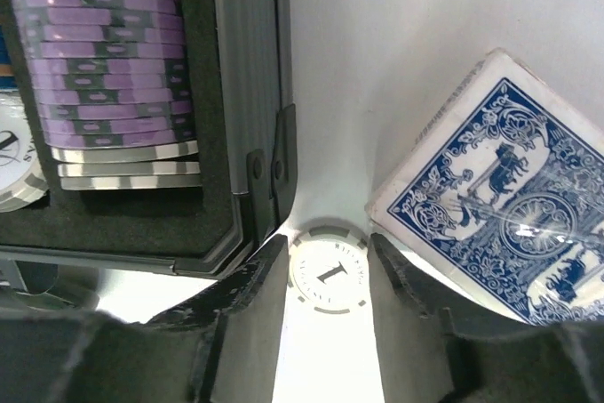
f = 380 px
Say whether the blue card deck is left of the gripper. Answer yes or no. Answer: no
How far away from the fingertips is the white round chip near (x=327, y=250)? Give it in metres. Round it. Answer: around 0.01 m
